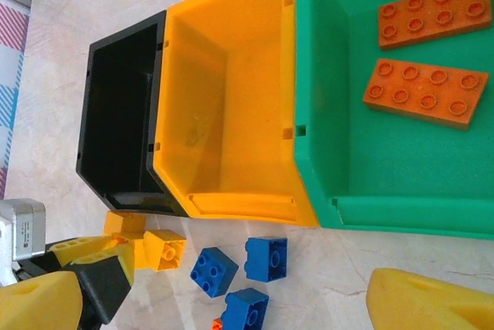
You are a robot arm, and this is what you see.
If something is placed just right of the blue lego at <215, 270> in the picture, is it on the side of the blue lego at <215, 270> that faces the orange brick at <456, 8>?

yes

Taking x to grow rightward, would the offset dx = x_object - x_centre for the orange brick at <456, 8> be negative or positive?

positive

